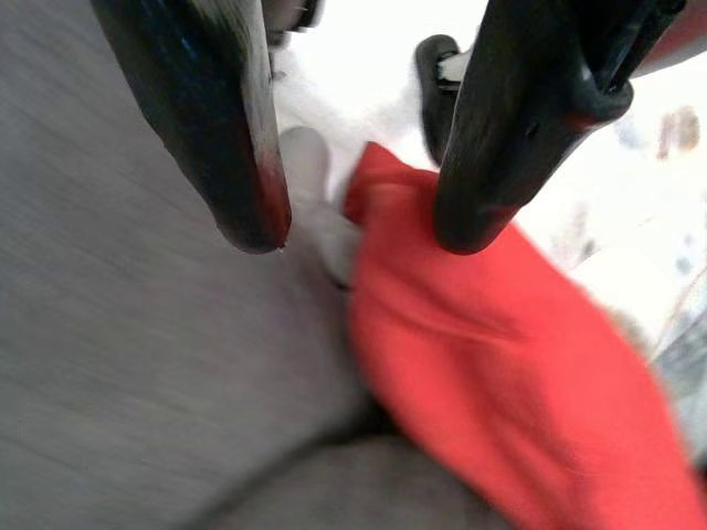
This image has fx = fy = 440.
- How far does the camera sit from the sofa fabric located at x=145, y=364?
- 17 centimeters
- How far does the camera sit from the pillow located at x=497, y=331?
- 12 centimeters
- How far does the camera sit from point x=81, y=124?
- 16 centimeters
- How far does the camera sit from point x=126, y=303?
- 17 centimeters
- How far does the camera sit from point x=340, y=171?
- 62 centimeters
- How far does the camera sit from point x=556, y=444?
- 13 centimeters
